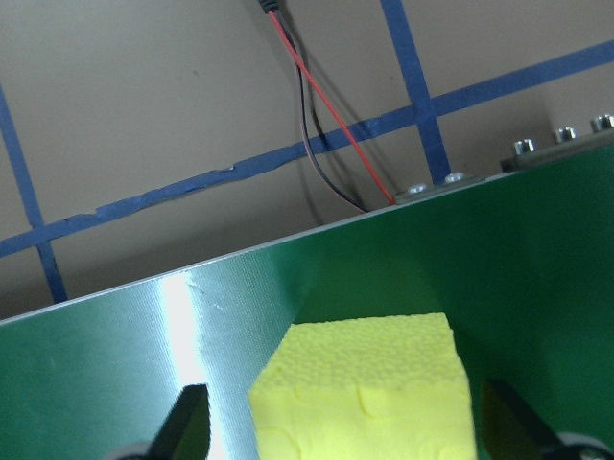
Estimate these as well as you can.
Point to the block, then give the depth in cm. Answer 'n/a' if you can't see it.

369,388, 11.1 cm

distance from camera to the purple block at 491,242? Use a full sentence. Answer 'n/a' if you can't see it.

n/a

